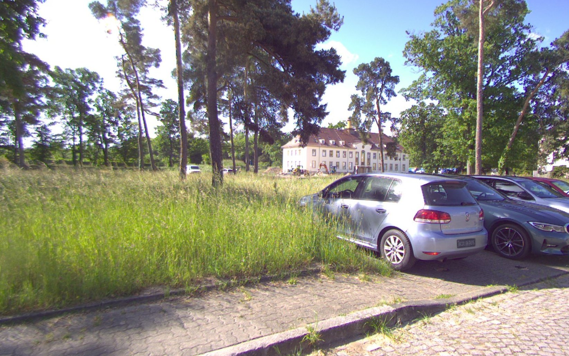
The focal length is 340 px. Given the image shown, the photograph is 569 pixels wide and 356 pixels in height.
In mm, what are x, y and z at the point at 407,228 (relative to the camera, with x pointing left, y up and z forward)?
(-1823, -726, 4993)

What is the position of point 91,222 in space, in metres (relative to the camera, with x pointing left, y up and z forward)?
(2.35, -0.51, 4.24)

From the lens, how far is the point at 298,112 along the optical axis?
38.9 ft

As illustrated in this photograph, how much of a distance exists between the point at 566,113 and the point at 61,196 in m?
55.9

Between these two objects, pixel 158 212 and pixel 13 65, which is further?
pixel 13 65

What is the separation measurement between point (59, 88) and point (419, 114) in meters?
83.3

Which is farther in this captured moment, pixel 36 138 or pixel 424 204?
pixel 36 138

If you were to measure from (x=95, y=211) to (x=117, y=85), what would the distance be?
5192cm

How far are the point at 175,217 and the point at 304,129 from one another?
6.17 meters

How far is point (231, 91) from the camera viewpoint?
13623 mm

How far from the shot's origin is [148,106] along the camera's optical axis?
177ft

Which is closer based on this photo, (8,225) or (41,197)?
(8,225)

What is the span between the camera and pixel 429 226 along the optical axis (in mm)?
4877

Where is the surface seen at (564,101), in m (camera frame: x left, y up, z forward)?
(-35.04, 9.20, 41.19)

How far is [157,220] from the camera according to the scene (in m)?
4.56

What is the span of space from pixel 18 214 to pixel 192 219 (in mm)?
1978

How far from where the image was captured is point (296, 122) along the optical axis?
34.8 ft

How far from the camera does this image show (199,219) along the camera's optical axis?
16.7ft

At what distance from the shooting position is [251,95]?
857 centimetres

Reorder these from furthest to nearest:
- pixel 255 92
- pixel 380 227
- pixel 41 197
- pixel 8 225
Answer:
pixel 255 92
pixel 380 227
pixel 41 197
pixel 8 225

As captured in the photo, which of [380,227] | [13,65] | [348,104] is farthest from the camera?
[348,104]

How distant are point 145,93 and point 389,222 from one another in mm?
53595

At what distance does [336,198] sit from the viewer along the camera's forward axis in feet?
17.7
